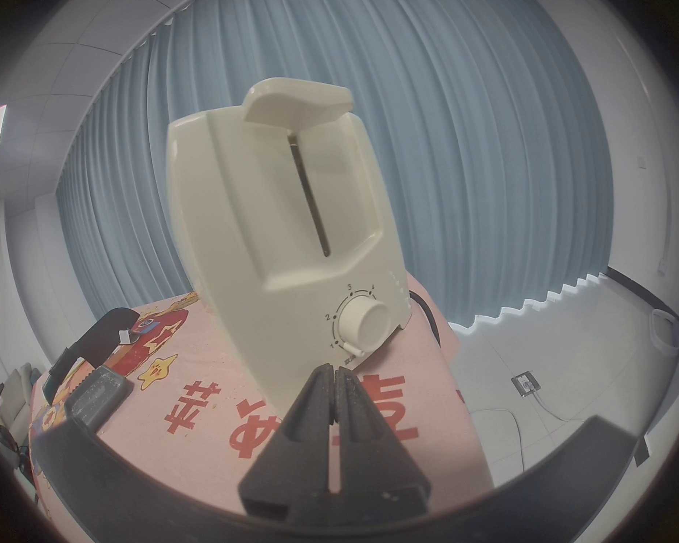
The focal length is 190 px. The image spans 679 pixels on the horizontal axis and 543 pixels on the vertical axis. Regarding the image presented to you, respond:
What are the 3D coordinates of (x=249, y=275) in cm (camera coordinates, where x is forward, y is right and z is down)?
(7.1, -3.6, 0.2)

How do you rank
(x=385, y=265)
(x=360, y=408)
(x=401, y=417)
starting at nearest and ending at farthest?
(x=360, y=408)
(x=401, y=417)
(x=385, y=265)

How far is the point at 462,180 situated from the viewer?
0.744 m

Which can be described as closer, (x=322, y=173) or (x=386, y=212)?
(x=322, y=173)

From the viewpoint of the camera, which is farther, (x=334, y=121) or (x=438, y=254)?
(x=438, y=254)

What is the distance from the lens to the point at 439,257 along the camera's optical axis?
88.5 cm

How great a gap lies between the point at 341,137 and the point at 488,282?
1173 mm

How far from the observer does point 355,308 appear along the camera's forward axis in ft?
0.307

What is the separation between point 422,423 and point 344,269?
91mm

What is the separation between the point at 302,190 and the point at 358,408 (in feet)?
0.314

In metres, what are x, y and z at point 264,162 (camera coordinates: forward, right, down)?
(0.071, -0.032, -0.047)

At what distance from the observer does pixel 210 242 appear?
62 millimetres

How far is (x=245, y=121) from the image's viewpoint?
2.38 inches

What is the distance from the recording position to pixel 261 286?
7.4 cm

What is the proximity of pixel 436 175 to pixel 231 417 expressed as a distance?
0.986 metres

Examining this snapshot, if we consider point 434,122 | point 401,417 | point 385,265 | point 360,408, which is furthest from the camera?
point 434,122

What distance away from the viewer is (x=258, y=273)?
7.3cm

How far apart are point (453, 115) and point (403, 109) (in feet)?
0.777

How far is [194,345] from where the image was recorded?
19.1 cm

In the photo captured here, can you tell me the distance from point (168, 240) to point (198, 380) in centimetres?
125.3

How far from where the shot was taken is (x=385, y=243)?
0.117 m

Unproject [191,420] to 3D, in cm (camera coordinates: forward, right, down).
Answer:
(9.4, -11.0, 11.2)

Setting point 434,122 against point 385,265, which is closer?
point 385,265
